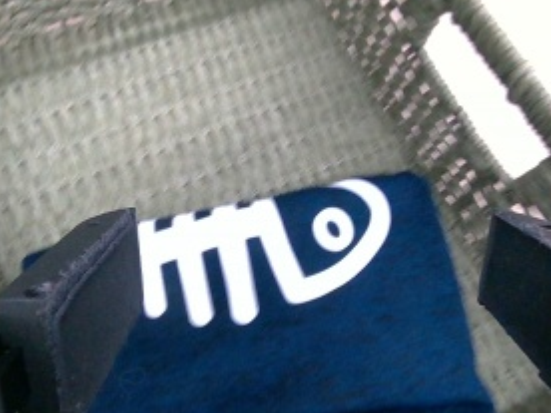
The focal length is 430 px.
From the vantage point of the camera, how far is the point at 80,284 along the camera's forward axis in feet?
0.235

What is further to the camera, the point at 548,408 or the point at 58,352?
the point at 548,408

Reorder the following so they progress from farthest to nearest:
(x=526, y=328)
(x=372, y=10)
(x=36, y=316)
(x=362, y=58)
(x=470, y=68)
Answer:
(x=470, y=68), (x=362, y=58), (x=372, y=10), (x=526, y=328), (x=36, y=316)

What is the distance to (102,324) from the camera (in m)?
0.080

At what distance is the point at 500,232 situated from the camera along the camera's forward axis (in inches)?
3.59

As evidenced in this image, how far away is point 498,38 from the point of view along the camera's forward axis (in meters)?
0.172

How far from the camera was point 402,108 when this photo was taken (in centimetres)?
26.3

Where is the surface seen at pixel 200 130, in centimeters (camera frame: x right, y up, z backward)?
(-4.8, 4.9, -27.9)

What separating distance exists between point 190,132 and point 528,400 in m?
0.248

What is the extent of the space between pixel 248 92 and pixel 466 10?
0.146m

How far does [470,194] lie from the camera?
9.21 inches

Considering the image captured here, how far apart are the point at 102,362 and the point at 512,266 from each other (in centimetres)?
8.2

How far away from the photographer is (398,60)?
0.247 metres

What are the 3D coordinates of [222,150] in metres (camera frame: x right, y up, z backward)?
(-0.034, 0.035, -0.275)

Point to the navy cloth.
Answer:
[320, 356]

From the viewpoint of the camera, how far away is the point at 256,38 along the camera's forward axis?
0.998ft

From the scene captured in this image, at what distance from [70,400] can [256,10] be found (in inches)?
11.75

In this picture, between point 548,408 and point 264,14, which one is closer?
point 548,408
